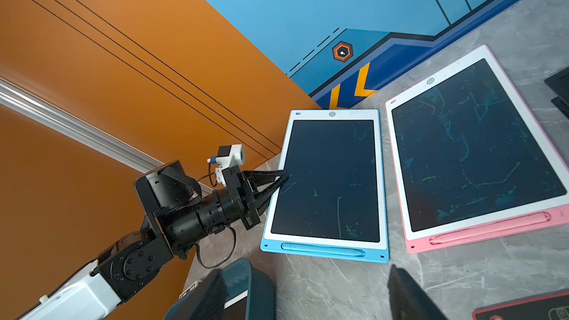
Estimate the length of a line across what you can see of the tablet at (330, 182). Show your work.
Actual span ≈ 27.0 cm
Endpoints: (324, 257), (337, 109)
Apparent span = √((337 − 324)² + (257 − 109)²) = 149 px
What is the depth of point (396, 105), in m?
0.502
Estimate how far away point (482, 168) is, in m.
0.328
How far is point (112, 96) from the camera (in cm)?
70.5
